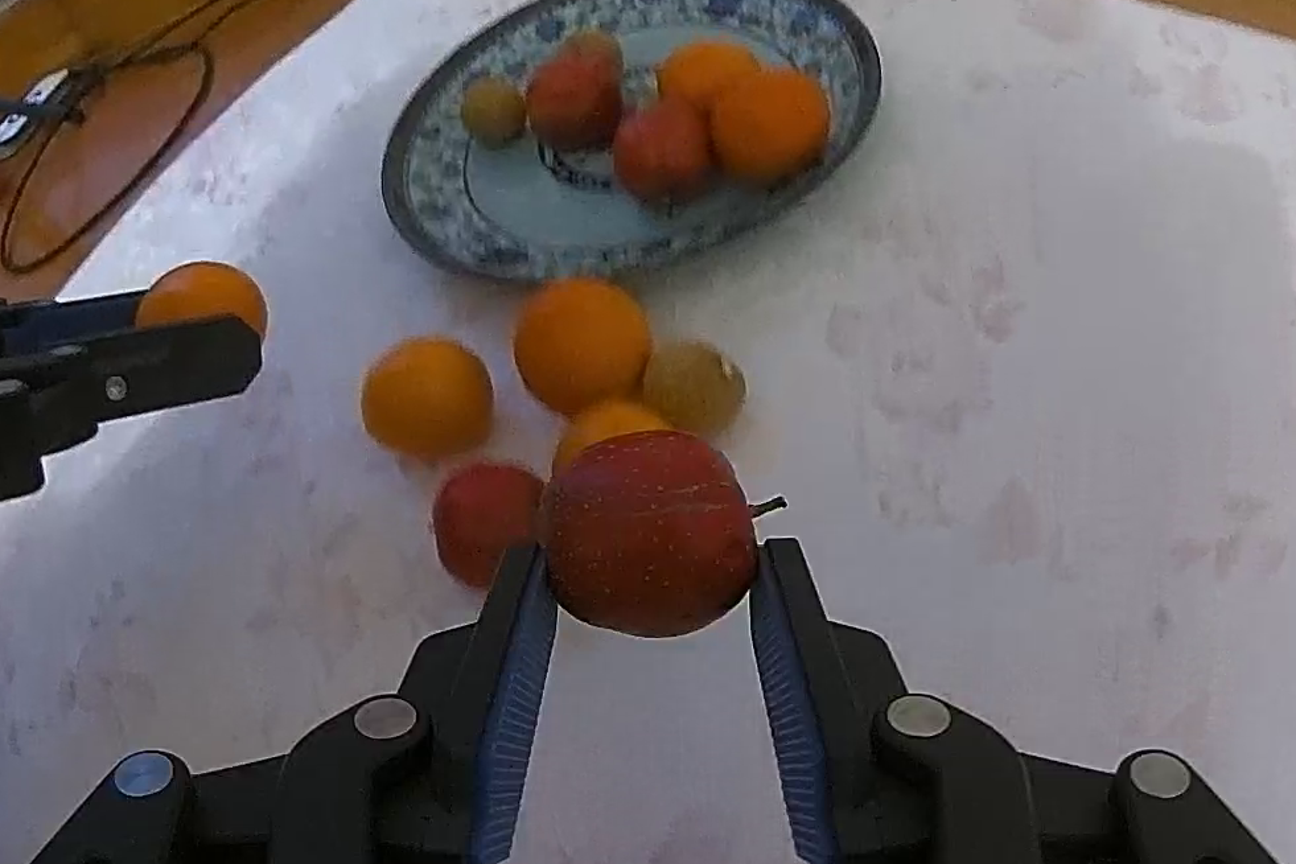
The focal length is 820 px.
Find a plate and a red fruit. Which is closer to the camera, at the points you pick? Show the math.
Plate: at (519, 209), depth ≈ 26.5 cm
Red fruit: at (490, 502), depth ≈ 17.9 cm
Depths: 17.9 < 26.5
Answer: red fruit
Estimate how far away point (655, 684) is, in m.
0.172
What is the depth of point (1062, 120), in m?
0.240
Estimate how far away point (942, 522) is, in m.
0.178
